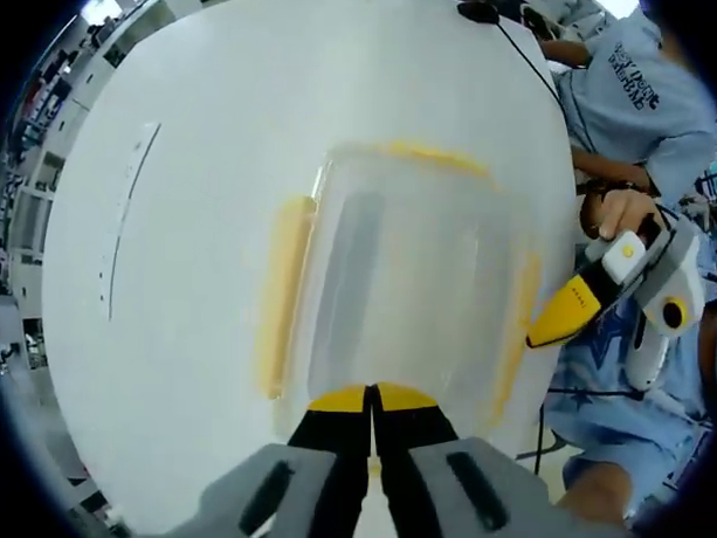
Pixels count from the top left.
Estimate the true distance between the spot at column 278, row 177 and the spot at column 497, row 276. Reply in plain English.

A string stretched from the spot at column 278, row 177 to the spot at column 497, row 276 would measure 22.8 centimeters.

Estimate the real-world distance between the spot at column 342, row 245 and the spot at column 555, row 379. Reply in plain English.

The estimated distance from the spot at column 555, row 379 to the spot at column 342, row 245 is 30.6 centimeters.

Tell me the distance between the spot at column 234, row 225 and the spot at column 555, row 164. Reply in plain English.

From the spot at column 234, row 225 to the spot at column 555, row 164 it is 37.1 centimeters.

